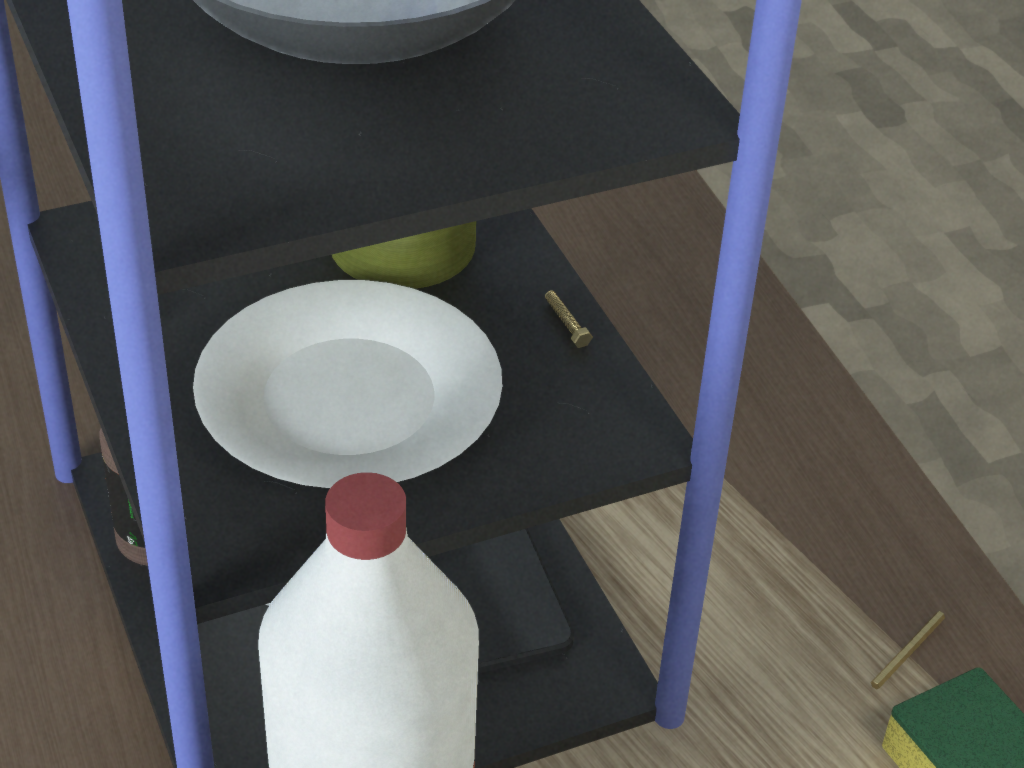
<question>From where this photo was taken, how far away is the plate at (347,382)? Round it.</question>
<answer>90 cm</answer>
<question>distance camera the bolt at (570,322)
Round it.</question>
<answer>93 cm</answer>
<question>How far from the camera would you say point (159,408) is? Round it.</question>
<answer>70 cm</answer>
